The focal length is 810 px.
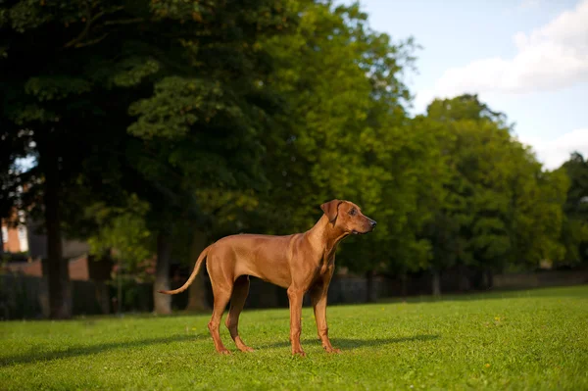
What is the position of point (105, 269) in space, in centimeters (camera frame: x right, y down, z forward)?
(-1319, 521, 5678)

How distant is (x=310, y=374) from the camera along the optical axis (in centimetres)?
854

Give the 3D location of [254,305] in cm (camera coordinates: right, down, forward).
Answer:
(-230, 637, 4716)

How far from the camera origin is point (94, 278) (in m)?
55.5

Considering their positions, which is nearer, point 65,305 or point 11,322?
point 11,322

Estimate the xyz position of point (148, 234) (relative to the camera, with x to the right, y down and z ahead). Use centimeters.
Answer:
(-779, 210, 4350)

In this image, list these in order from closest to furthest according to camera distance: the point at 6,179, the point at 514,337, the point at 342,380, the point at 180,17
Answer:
the point at 342,380 → the point at 514,337 → the point at 180,17 → the point at 6,179

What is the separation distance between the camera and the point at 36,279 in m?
36.0

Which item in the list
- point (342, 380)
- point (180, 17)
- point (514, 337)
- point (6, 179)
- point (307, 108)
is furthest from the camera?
point (307, 108)

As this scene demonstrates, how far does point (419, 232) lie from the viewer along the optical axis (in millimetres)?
57156

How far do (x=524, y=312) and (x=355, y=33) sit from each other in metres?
30.3

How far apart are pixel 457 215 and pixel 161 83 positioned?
39707 mm

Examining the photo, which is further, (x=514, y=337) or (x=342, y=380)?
(x=514, y=337)

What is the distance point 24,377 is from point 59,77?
644 inches

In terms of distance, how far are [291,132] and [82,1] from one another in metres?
16.4

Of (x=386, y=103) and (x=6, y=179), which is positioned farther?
(x=386, y=103)

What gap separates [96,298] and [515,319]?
31.4 m

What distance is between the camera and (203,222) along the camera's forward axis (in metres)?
33.8

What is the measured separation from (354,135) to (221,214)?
758 cm

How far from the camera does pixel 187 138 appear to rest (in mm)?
25328

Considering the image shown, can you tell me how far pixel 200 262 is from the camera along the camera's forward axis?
11.3m

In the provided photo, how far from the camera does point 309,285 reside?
10484 mm

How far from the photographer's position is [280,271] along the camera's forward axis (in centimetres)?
1072
